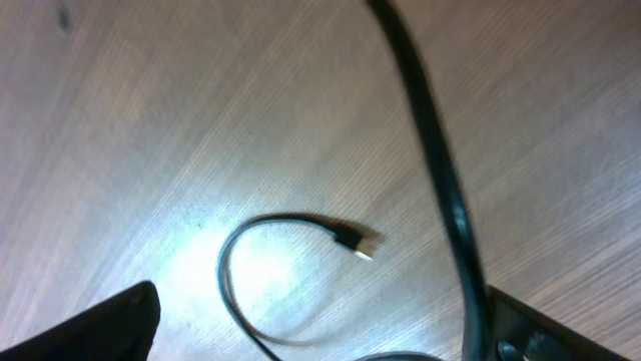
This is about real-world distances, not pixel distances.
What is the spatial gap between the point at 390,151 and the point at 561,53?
10.9 cm

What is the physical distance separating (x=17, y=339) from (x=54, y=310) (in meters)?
0.108

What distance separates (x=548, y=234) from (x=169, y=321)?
34.4 centimetres

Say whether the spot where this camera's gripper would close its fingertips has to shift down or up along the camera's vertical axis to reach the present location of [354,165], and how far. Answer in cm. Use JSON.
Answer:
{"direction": "up", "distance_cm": 4.5}

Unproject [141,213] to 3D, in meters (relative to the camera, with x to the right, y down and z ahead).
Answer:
(-0.165, 0.031, 0.304)

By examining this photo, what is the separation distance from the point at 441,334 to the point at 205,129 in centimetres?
24.2

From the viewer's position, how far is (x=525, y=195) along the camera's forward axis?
0.203 m

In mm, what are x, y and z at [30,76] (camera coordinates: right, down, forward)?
(-268, -96, 301)

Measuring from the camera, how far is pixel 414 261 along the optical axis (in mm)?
237

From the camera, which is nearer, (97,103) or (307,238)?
(307,238)

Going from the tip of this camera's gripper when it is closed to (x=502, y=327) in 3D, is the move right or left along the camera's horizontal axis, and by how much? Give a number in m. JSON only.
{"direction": "right", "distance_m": 0.046}

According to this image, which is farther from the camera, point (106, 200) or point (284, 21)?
point (106, 200)

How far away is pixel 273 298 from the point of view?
0.284 metres

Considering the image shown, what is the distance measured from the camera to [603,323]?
0.209 metres

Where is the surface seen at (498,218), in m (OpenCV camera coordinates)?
(0.119, 0.025, 0.212)

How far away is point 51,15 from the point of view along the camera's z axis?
0.903 feet

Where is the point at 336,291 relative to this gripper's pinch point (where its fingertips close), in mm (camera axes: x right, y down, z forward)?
(15, 56, 168)

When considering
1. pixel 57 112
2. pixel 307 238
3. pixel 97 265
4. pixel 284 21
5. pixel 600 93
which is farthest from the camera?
pixel 97 265

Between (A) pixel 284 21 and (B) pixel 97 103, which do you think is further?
(B) pixel 97 103

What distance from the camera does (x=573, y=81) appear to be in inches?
7.12

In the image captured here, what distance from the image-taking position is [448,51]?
19.5 centimetres

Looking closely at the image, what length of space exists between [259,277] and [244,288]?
0.021 metres

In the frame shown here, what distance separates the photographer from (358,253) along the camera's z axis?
0.248m

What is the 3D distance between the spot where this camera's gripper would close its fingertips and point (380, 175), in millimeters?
145

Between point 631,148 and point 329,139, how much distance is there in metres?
0.176

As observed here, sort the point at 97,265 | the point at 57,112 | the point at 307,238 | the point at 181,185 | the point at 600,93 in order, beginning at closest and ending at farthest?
the point at 600,93 < the point at 307,238 < the point at 181,185 < the point at 57,112 < the point at 97,265

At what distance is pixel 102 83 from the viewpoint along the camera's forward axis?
278 millimetres
